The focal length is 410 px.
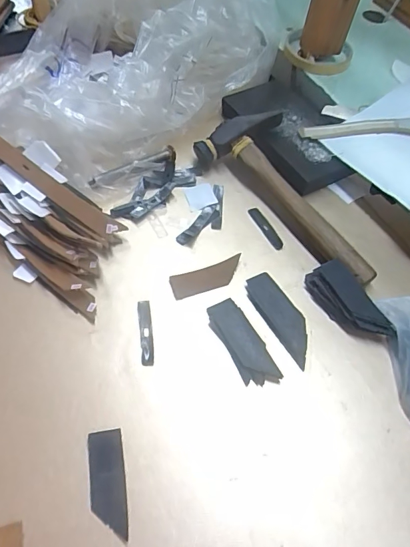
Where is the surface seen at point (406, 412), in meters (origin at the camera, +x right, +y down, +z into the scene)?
(0.150, 0.104, 0.309)

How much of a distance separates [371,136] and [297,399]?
27.9 centimetres

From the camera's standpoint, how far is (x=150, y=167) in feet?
1.36

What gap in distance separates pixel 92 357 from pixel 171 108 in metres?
0.25

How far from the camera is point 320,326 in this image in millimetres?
343

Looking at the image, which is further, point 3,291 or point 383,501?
point 3,291

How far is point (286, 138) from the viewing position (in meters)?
0.43

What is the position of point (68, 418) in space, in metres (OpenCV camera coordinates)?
(-0.095, 0.102, 0.289)

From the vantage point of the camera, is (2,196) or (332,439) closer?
(332,439)

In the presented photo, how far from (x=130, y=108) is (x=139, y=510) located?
1.098 ft

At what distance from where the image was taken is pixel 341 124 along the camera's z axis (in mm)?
432

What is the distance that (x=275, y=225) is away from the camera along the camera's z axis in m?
0.39

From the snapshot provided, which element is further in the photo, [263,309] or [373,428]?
[263,309]

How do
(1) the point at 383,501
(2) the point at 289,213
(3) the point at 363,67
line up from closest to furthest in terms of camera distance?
(1) the point at 383,501 → (2) the point at 289,213 → (3) the point at 363,67

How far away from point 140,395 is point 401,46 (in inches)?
20.20

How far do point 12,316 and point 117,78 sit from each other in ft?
0.78

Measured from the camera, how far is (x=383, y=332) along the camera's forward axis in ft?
1.07

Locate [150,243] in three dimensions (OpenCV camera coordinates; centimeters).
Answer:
(-5.0, -2.8, 38.0)

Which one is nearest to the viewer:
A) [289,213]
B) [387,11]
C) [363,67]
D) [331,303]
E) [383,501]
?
[383,501]

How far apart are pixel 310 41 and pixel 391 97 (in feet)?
0.38

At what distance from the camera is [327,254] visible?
0.37 m

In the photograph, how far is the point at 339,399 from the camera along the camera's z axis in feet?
1.02

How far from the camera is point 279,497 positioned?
27.4cm
